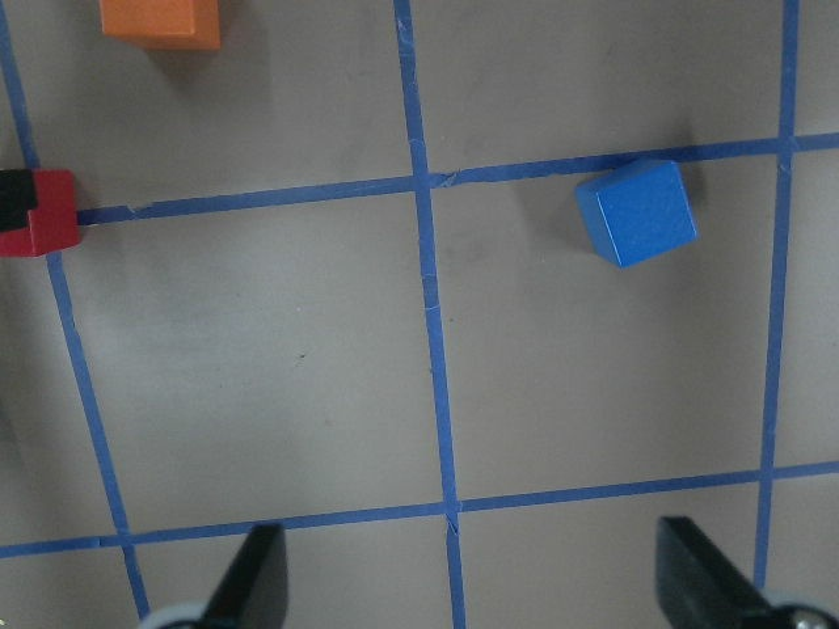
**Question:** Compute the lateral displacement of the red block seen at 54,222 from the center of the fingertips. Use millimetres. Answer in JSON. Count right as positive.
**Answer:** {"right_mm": -237}

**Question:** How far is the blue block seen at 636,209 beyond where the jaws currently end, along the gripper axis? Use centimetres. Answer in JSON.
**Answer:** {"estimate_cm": 20.5}

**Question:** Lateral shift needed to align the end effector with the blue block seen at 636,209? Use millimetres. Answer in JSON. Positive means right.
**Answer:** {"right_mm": 111}

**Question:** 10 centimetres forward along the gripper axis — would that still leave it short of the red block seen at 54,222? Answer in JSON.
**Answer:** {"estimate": true}

